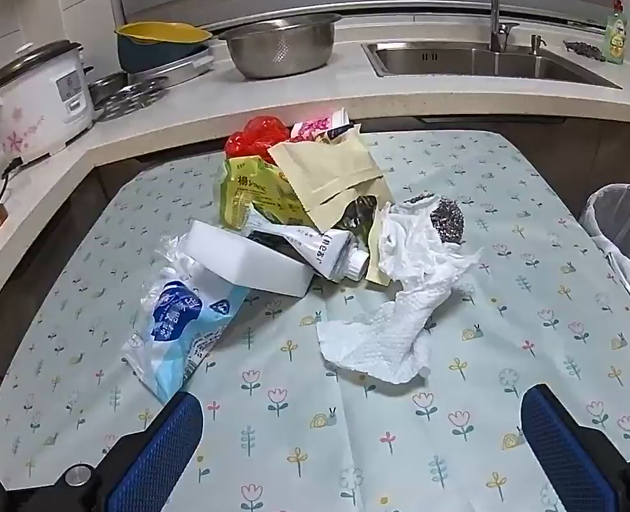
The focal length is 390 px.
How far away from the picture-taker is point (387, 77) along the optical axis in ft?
2.226

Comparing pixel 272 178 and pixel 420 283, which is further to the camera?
pixel 272 178

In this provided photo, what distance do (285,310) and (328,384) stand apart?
3.54 inches

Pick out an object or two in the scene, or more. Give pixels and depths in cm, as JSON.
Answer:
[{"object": "steel scourer", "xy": [450, 219], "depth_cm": 37.0}, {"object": "white block", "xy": [243, 263], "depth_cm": 28.3}, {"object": "red bag", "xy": [256, 133], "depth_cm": 53.6}, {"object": "beige paper pouch", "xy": [332, 174], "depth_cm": 34.2}, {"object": "flowered tablecloth", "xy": [357, 474], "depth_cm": 22.7}, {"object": "squeezed tube", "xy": [326, 254], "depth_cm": 33.3}]

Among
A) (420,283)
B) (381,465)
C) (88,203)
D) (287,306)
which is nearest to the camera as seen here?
(381,465)

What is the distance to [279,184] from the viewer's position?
0.405 meters

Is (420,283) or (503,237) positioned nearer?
(420,283)

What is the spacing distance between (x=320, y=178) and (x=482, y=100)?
42.0 cm

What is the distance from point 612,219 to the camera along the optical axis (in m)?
0.454

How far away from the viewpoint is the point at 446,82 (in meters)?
0.629

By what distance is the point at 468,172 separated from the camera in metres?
0.497

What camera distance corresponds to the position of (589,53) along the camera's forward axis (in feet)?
2.870

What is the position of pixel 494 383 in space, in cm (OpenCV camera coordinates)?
(13.2, 9.4, 25.9)

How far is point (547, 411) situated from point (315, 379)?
22.1 cm

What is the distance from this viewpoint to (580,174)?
26.65 inches

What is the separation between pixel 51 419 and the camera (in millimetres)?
288

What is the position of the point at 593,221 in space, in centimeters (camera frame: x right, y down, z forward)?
(31.7, -4.4, 36.7)

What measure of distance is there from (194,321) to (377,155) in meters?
0.382
